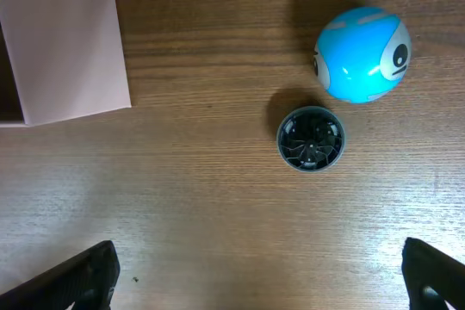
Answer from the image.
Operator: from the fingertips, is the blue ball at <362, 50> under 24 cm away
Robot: Yes.
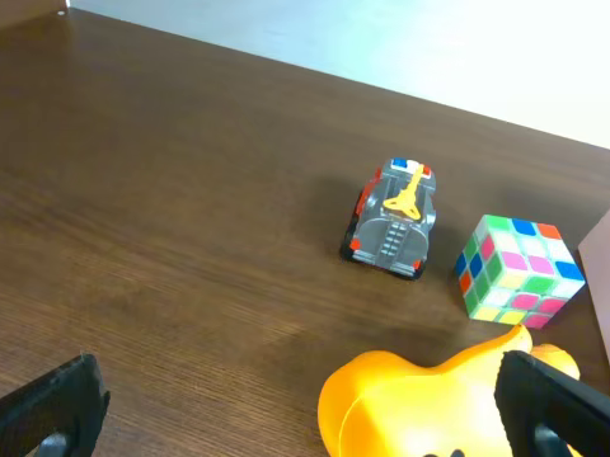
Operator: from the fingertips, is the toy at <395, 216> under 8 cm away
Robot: No.
